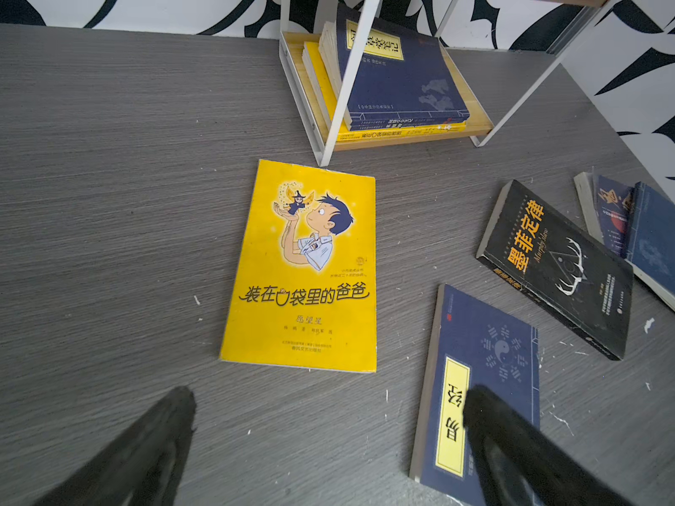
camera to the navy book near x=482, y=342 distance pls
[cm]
32.1
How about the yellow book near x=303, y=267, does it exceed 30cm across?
No.
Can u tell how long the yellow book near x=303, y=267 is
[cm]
21.2
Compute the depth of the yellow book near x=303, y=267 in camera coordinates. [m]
0.301
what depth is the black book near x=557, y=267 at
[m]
0.387
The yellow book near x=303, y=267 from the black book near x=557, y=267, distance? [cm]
35.0
